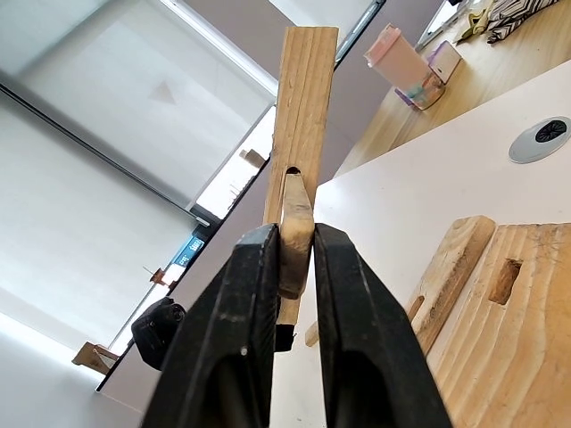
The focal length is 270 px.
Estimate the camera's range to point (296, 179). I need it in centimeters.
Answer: approx. 12.5 cm
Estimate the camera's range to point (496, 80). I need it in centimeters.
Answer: approx. 42.5 cm
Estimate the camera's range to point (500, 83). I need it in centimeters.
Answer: approx. 41.2 cm
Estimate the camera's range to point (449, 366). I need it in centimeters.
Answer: approx. 18.6 cm
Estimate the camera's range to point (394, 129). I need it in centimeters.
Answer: approx. 67.5 cm
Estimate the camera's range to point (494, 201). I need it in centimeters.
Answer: approx. 27.3 cm
